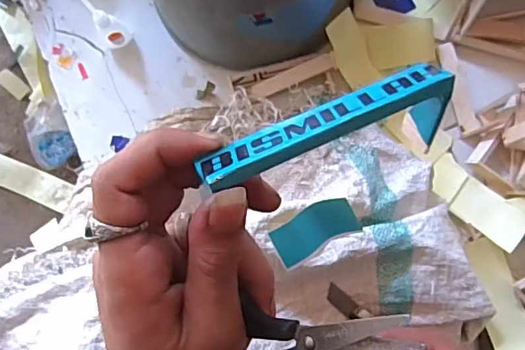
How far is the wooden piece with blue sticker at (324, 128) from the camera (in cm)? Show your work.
Edges: (201, 184), (454, 80)
Real size ≈ 11.4 cm
Size in the image = √((454 − 201)² + (184 − 80)²) = 274 px
Focal length ≈ 510 px
Distance from the camera = focal length × real size ÷ size in the image = 510 × 11.4 ÷ 274 = 21.2 cm
